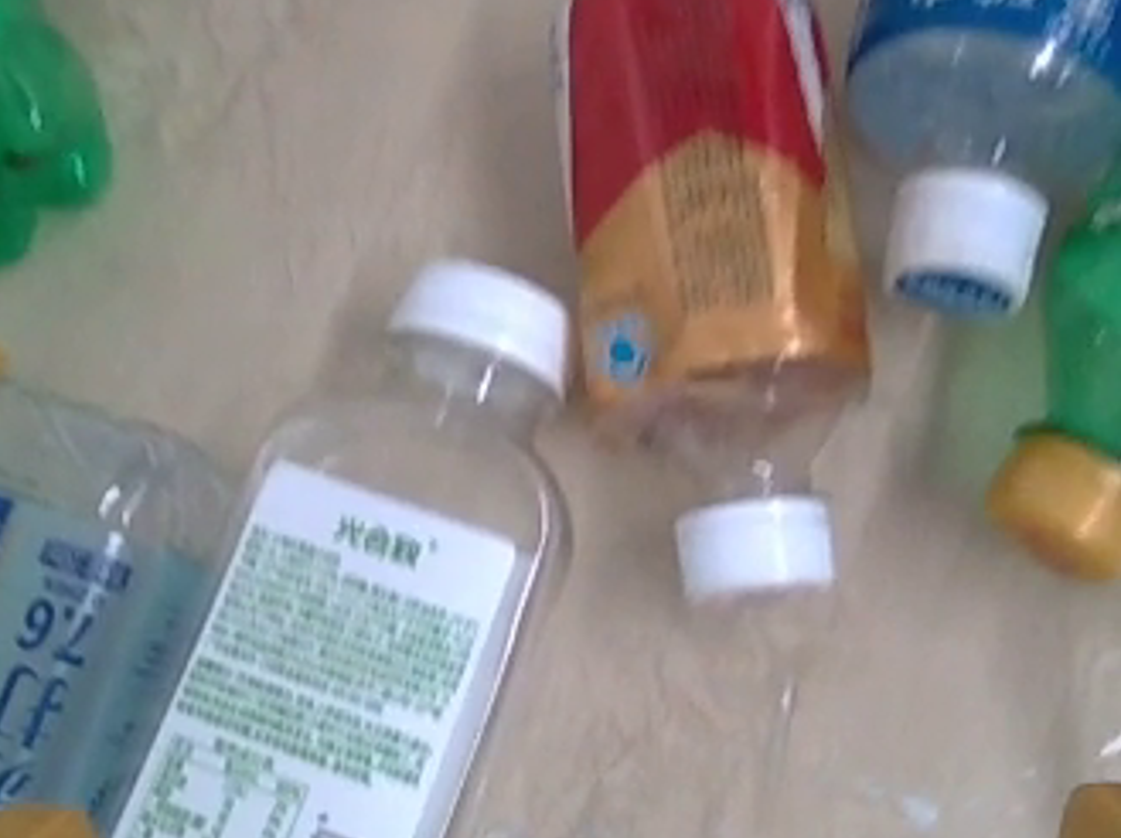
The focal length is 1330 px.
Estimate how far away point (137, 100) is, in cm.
33.6
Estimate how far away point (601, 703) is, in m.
0.28
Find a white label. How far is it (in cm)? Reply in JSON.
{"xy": [328, 771], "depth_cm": 24.4}
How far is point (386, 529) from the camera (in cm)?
25.6
